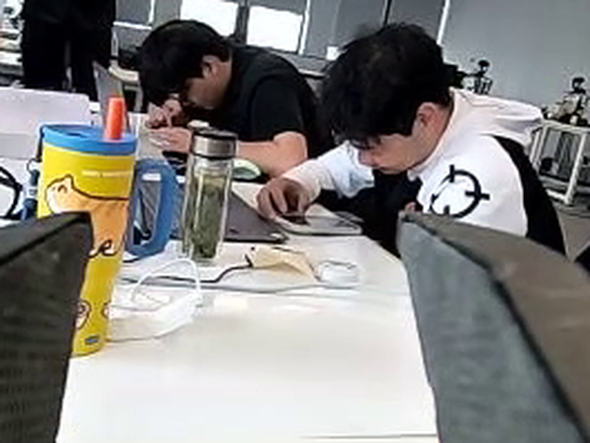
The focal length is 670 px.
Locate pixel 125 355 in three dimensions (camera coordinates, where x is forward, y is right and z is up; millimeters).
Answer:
(635, -161, -127)

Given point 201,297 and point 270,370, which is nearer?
point 270,370

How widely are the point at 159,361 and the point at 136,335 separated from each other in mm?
55

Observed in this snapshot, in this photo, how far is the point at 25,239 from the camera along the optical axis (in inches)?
3.03

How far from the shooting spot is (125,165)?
58.9cm

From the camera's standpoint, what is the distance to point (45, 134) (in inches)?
22.62

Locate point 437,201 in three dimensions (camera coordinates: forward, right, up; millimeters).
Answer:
(1090, 224, 33)

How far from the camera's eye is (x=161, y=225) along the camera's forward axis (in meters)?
0.67

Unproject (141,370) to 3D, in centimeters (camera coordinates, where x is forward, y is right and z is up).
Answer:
(61.2, -14.1, -13.6)

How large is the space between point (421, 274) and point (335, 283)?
849 millimetres

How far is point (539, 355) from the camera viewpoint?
0.208ft

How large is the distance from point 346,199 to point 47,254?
134.2 centimetres

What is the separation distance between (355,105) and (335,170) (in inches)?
14.30

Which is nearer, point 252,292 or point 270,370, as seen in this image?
point 270,370

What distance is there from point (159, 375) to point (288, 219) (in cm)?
61.5

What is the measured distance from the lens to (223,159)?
90.3cm

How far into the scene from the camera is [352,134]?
1.10 m

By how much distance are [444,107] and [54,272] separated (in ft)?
3.59

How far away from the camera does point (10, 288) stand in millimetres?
71

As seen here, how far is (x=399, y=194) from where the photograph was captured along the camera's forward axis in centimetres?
125.9

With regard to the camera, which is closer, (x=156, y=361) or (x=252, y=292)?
(x=156, y=361)
